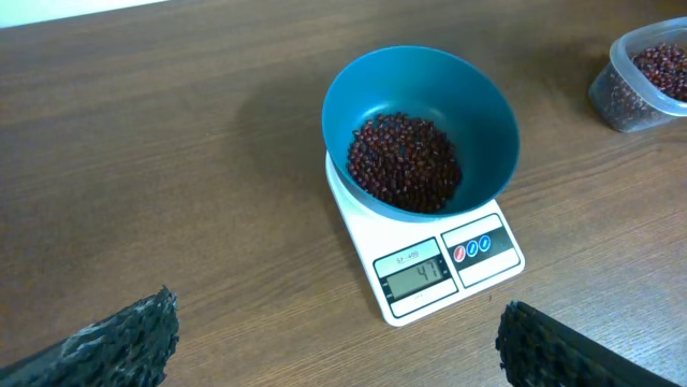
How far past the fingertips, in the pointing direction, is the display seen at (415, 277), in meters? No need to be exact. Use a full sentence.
The axial distance from the jaws to the display seen at (415, 277) is 0.19 m.
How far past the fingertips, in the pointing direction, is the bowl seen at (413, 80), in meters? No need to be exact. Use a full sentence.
The axial distance from the jaws to the bowl seen at (413, 80) is 0.30 m.
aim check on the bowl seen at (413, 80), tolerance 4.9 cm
No.
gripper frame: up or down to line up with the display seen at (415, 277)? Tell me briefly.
You'd move down.
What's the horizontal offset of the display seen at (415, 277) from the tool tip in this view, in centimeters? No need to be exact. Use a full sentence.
The lateral shift required before the jaws line up with the display seen at (415, 277) is 7 cm right.
